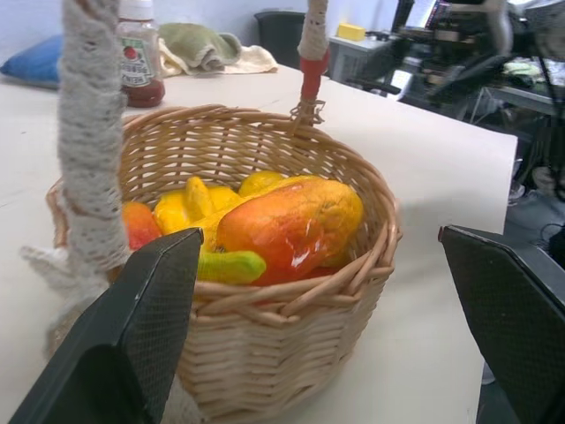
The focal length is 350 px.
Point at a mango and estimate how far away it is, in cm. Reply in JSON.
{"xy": [298, 225], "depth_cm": 19.2}
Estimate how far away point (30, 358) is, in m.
0.198
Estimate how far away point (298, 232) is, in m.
0.192
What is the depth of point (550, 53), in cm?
28.5
